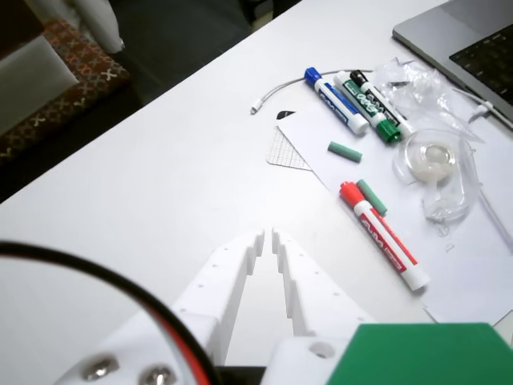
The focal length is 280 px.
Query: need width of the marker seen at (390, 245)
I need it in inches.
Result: I'd estimate 0.7 in.
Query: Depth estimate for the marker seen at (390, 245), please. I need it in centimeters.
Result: It's about 26.8 cm away.
